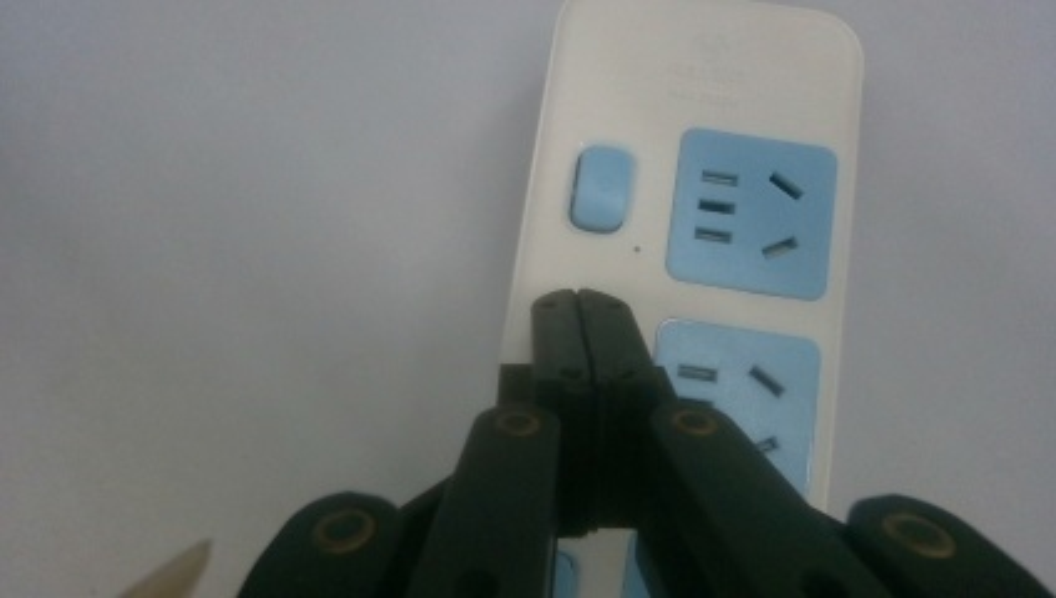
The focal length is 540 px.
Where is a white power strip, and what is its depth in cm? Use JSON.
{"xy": [688, 208], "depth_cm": 11.7}
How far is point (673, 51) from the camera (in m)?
0.12
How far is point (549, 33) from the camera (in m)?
0.15
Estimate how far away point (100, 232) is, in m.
0.15
